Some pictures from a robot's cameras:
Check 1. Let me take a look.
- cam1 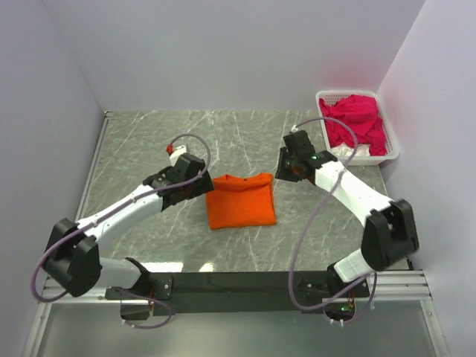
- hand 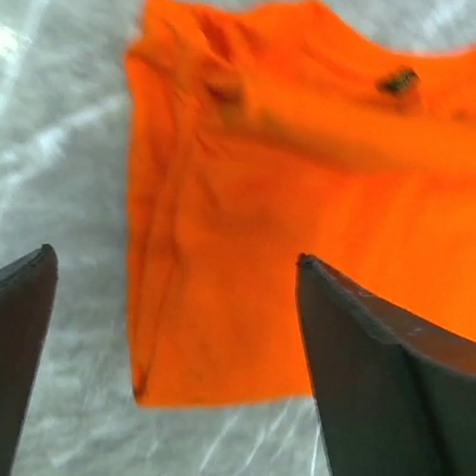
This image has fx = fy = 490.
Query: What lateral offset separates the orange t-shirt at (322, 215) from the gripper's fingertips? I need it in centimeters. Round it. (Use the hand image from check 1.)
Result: right 7 cm
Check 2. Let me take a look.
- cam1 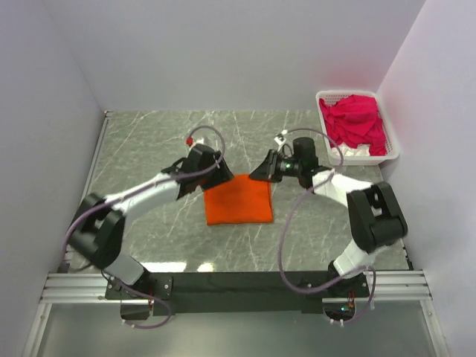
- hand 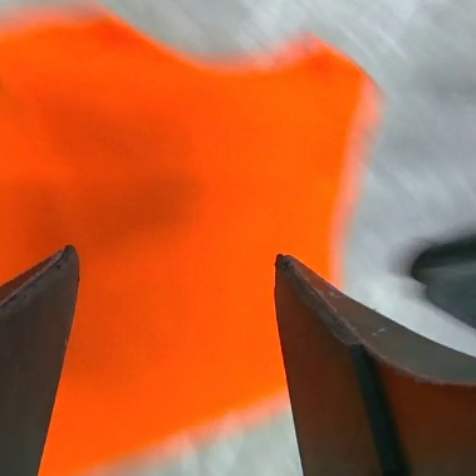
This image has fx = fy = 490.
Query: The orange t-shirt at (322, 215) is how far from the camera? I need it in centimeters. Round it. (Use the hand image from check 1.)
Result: around 26 cm
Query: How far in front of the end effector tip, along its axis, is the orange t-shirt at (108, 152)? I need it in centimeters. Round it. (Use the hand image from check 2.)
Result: around 7 cm
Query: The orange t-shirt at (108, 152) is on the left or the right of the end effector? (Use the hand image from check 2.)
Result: left
